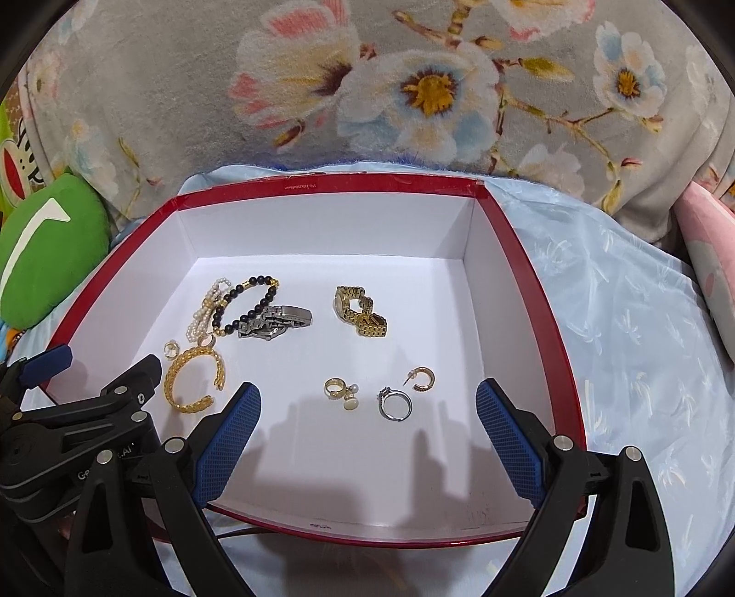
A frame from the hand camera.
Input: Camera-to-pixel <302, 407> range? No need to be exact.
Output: 18cm
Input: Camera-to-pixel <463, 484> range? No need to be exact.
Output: 14cm
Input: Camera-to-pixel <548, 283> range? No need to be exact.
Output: 24cm
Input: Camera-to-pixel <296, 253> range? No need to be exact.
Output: 30cm
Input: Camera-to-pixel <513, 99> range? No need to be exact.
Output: 26cm
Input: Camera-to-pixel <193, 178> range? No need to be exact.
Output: 34cm
